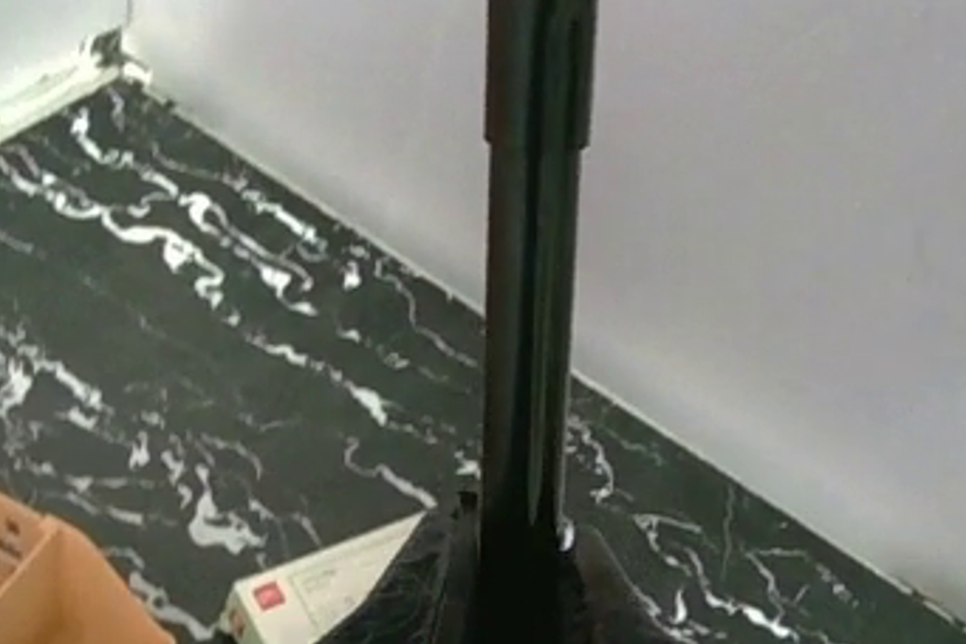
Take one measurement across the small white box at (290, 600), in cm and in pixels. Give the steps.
Actual span ≈ 9.4 cm
Edges: (239, 641), (385, 525)
Span in pixels = √((385 − 239)² + (641 − 525)²) = 186 px
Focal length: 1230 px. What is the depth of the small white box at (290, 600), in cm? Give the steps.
Distance from the camera = focal length × actual span ÷ span in pixels = 1230 × 9.4 ÷ 186 = 62.2 cm
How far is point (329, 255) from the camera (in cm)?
79.5
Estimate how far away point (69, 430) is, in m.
0.658
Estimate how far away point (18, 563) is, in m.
0.557
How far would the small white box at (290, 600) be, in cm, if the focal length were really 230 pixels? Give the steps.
Distance from the camera = focal length × actual span ÷ span in pixels = 230 × 9.4 ÷ 186 = 11.6 cm
